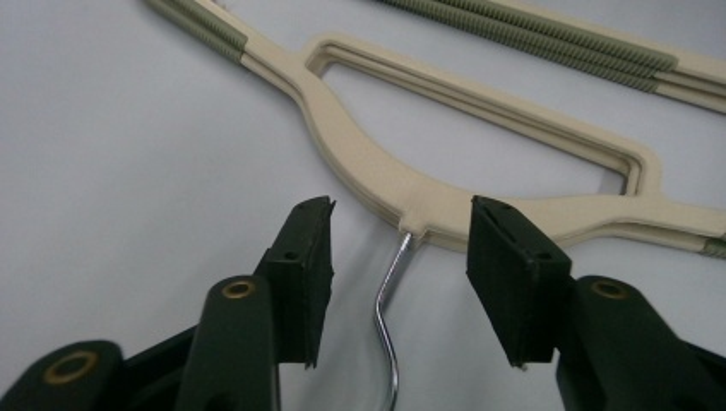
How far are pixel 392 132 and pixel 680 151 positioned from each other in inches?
4.96

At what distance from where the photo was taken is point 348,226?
0.14m

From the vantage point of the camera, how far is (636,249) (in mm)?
142

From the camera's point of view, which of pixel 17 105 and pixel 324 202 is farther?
pixel 17 105

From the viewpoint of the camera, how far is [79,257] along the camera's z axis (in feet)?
0.45

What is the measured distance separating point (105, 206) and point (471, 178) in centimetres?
14.8

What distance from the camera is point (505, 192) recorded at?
0.498 ft

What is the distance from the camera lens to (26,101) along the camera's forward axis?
0.547 feet

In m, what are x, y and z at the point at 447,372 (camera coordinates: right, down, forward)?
(0.028, 0.055, 0.123)

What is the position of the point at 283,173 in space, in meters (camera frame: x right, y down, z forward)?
(-0.033, -0.013, 0.154)

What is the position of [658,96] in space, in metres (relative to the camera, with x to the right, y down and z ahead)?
(0.139, -0.051, 0.174)

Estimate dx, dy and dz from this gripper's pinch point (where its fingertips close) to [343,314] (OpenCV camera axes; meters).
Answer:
(-0.017, 0.031, 0.017)

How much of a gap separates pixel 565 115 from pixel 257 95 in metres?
0.14

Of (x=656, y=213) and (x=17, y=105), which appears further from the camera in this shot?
(x=17, y=105)

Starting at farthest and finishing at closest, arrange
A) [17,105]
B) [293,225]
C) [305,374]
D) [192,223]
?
[17,105], [192,223], [305,374], [293,225]

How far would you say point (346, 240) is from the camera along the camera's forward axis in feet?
0.47

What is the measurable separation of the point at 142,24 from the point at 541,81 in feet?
0.66

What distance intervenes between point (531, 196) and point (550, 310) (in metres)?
0.09

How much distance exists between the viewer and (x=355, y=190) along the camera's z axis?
5.78 inches

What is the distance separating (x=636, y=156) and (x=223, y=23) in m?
0.19

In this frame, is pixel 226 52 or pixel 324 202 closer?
pixel 324 202

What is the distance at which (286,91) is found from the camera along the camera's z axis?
0.17m

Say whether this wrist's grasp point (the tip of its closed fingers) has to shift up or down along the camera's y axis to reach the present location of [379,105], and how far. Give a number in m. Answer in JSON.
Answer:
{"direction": "up", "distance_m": 0.053}

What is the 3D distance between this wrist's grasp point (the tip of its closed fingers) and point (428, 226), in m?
0.03

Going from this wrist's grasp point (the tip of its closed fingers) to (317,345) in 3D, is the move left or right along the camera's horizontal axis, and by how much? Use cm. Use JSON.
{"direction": "left", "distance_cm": 2.0}

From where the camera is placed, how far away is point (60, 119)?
0.16 m

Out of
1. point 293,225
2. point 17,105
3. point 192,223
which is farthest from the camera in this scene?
point 17,105
